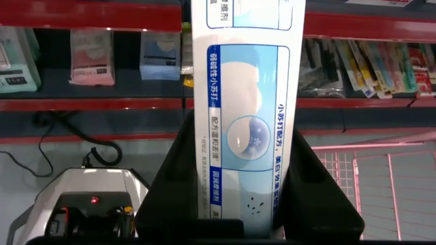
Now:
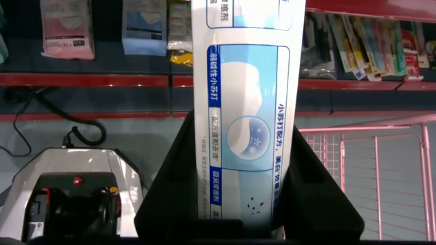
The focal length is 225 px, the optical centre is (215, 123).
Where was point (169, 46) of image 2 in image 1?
[183, 71]
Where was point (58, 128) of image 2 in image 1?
[78, 150]
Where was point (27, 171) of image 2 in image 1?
[49, 191]
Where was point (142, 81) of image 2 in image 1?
[157, 104]
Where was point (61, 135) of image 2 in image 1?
[81, 155]
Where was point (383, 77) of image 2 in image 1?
[394, 95]
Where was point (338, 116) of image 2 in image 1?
[352, 134]
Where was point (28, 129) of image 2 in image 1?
[52, 151]
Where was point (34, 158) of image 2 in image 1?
[55, 178]
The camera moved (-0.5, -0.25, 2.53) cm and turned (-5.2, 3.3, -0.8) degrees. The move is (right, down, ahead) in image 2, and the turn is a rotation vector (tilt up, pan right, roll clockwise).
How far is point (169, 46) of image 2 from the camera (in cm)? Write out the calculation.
In image 1: (183, 71)
Lens distortion: small
With the camera's turn undone = (183, 71) rotated by (5.2, -3.3, 0.8) degrees = (170, 48)
Parallax in y = 48 - 46 = 2 px, too small to triangulate
Depth by eye: about 64.4 cm
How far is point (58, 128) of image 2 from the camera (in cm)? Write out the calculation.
In image 1: (78, 150)
Lens distortion: small
With the camera's turn undone = (78, 150) rotated by (5.2, -3.3, 0.8) degrees = (60, 128)
Parallax in x = 60 - 58 = 2 px, too small to triangulate
Depth by eye: about 106.3 cm
